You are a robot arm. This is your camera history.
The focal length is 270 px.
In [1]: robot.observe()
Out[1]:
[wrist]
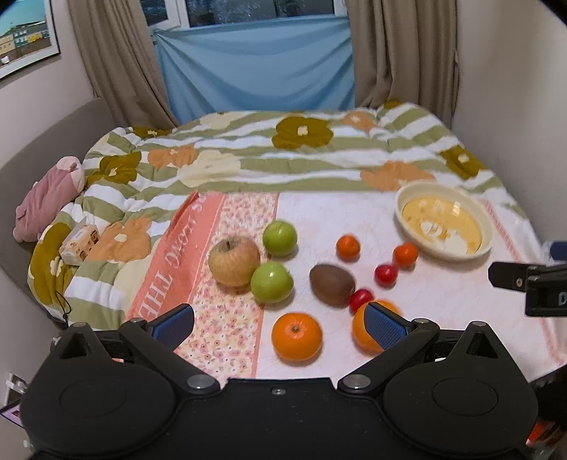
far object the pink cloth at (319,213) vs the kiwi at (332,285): the pink cloth
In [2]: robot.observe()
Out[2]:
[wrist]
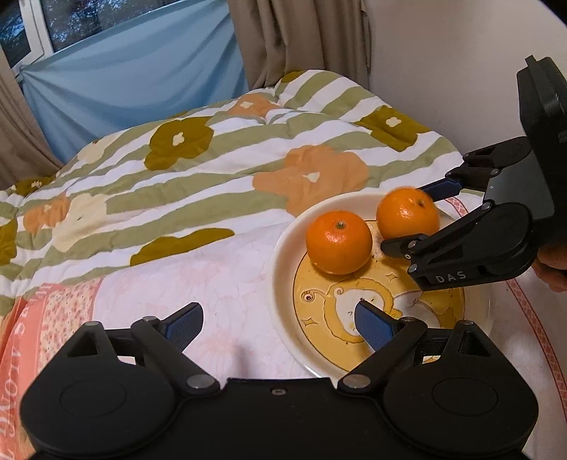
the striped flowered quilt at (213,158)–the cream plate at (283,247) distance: 56.1 centimetres
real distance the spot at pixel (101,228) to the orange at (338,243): 68.5 centimetres
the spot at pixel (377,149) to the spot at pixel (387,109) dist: 26.9 centimetres
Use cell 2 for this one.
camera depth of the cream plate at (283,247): 23.1 centimetres
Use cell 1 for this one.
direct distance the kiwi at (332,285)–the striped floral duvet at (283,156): 74.7 centimetres
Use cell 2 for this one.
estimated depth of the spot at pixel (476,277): 11.5 centimetres
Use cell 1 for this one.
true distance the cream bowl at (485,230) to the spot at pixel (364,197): 25.0 centimetres
